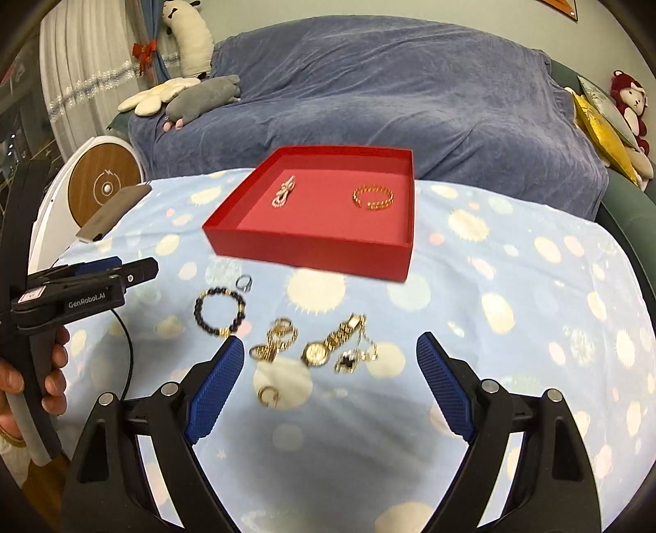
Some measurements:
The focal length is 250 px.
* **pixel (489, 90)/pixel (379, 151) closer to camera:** pixel (379, 151)
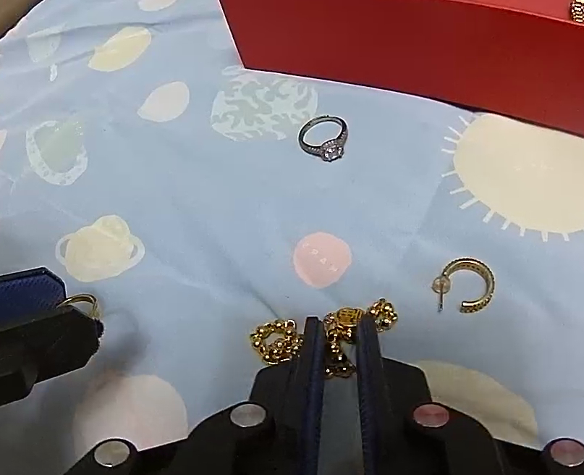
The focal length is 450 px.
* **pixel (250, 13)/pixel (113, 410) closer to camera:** pixel (113, 410)
